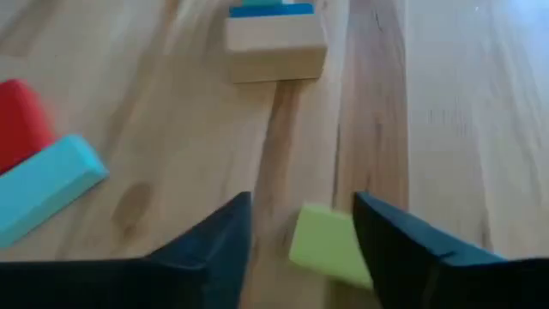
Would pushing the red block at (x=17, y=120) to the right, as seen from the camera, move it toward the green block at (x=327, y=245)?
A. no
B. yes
B. yes
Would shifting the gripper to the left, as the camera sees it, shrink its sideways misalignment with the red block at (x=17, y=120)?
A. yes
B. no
A. yes
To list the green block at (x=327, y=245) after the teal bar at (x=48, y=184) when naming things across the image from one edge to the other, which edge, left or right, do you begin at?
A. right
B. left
B. left
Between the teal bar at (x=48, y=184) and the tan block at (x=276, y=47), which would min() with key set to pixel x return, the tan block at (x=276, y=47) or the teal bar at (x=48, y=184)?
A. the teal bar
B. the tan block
A. the teal bar
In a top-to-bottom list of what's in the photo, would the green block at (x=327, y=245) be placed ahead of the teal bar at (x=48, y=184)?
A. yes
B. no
B. no
